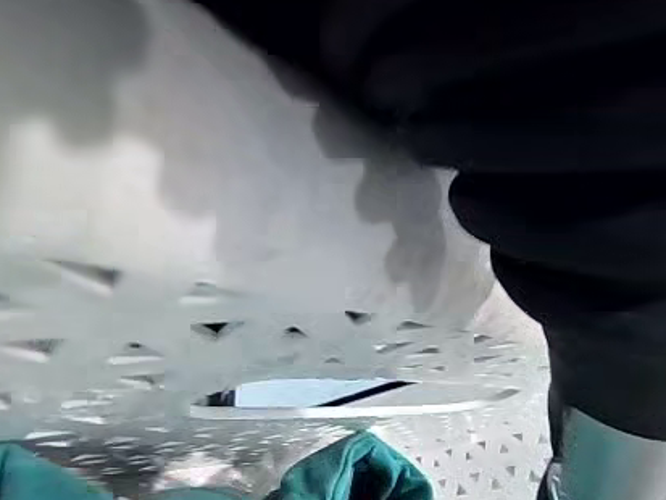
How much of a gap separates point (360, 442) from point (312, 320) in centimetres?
8.5

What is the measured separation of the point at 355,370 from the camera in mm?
128

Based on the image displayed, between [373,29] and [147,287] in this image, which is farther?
[147,287]

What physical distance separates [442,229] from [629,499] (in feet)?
0.259

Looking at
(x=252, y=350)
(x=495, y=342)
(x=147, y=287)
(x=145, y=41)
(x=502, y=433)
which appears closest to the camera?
(x=145, y=41)

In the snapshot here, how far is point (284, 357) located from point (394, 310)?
1.07 inches

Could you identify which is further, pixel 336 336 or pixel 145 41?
pixel 336 336

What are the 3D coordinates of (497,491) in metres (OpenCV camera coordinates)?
(0.077, 0.113, 0.212)

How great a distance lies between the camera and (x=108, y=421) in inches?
4.56

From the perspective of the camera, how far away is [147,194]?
0.212 ft

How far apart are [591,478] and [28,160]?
12.3 centimetres

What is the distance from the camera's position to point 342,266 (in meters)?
0.089

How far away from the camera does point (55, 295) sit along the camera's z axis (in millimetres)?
76

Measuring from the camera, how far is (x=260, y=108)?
6.4 cm

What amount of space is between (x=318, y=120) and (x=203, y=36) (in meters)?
0.018

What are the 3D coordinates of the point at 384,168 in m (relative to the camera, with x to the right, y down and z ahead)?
(0.008, -0.013, 0.078)

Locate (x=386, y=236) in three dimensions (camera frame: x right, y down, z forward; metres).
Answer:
(0.009, -0.002, 0.087)

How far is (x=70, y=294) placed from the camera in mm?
77

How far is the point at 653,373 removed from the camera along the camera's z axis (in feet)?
0.244

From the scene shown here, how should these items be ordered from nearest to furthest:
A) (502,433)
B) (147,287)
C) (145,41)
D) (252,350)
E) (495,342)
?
(145,41) → (147,287) → (252,350) → (495,342) → (502,433)

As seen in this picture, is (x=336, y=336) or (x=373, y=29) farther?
(x=336, y=336)

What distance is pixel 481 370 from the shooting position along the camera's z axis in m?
0.163

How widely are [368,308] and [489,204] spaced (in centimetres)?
4.1
